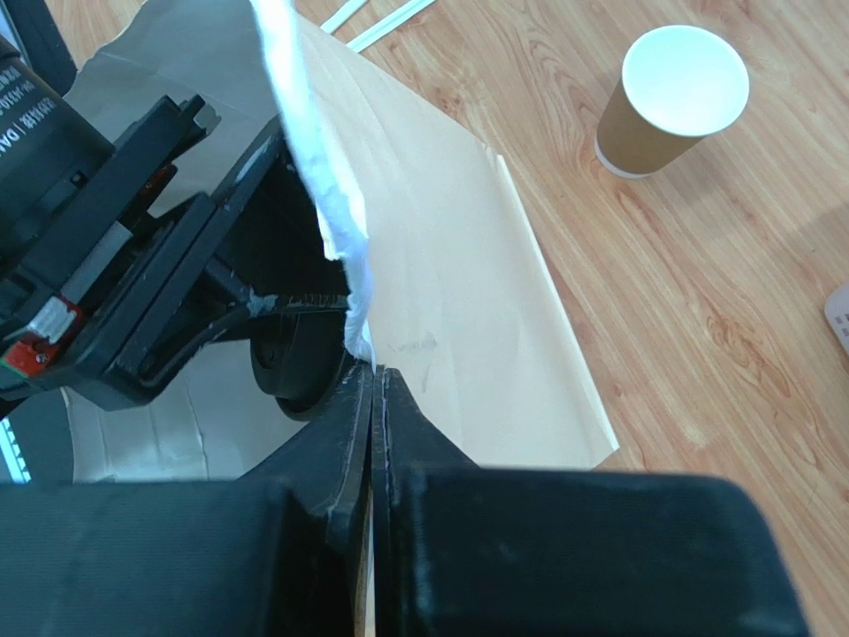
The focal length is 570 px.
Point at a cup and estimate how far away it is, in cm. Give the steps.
Pixel: (679, 98)
Opposite edges: (630, 46), (693, 145)
Size in pixels = √((693 - 630)² + (145 - 46)²) = 117 px
True size ≈ 8.4 cm
Depth = focal length · true size / size in pixels = 570 · 8.4 / 117 = 40.9 cm
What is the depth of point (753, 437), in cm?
43.0
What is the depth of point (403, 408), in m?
0.111
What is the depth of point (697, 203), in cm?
47.6
